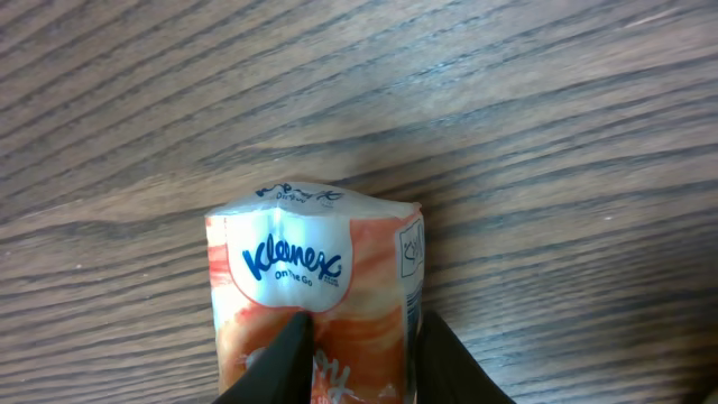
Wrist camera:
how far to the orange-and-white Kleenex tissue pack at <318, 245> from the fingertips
Around 29 mm.
